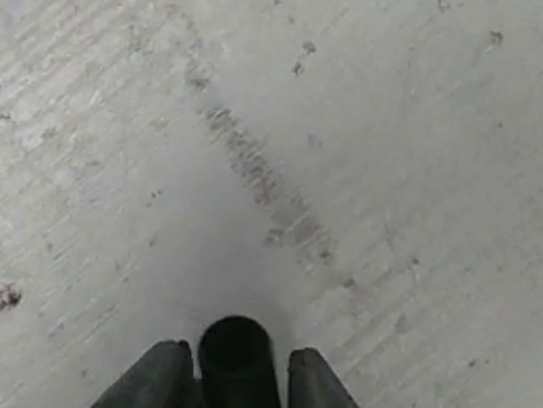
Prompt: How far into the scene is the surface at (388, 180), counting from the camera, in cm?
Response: 15.9 cm

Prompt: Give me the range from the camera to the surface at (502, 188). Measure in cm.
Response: 16.1 cm

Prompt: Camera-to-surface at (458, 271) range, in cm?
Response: 16.2 cm

